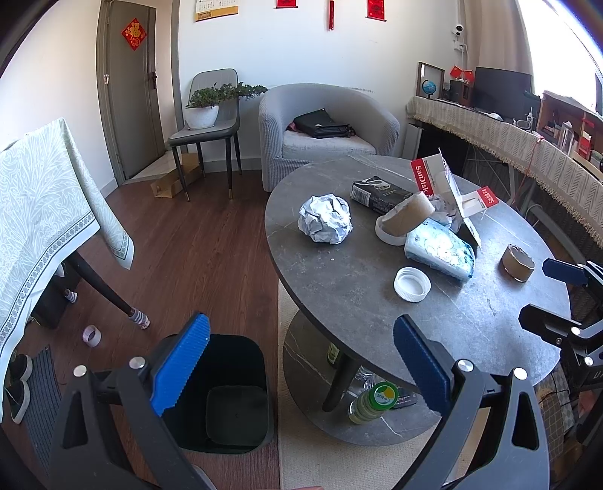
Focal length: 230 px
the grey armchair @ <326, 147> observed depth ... 105.5 centimetres
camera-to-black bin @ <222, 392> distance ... 53.7 centimetres
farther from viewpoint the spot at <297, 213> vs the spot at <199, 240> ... the spot at <199, 240>
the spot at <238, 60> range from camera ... 116.9 centimetres
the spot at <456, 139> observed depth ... 126.7 centimetres
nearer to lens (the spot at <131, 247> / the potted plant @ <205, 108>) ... the spot at <131, 247>
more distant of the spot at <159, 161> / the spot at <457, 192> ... the spot at <159, 161>
